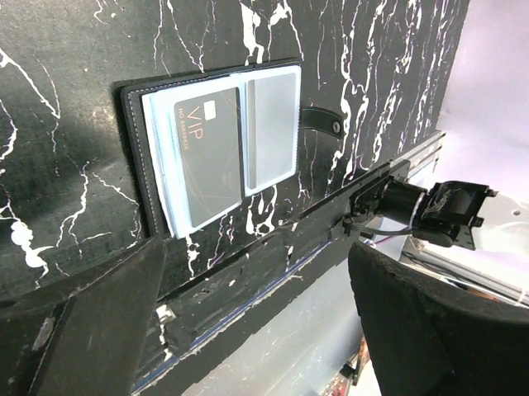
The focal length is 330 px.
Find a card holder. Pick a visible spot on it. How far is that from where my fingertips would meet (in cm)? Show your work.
Where the fingertips would meet: at (254, 241), depth ~ 14.9 cm
Card holder: at (213, 135), depth ~ 21.0 cm
Forward = object depth - fingertip depth = 21.0 - 14.9 = 6.1 cm
Right of the fingertips ~ -2.7 cm
Down from the fingertips ~ -6.1 cm
Straight-line distance = sqrt(forward**2 + right**2 + down**2) = sqrt(6.1**2 + (-2.7)**2 + (-6.1)**2) = 9.0 cm
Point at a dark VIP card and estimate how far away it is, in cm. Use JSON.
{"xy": [208, 120], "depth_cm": 20.2}
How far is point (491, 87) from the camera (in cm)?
60.2
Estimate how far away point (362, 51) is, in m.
0.337
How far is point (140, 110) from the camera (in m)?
0.173
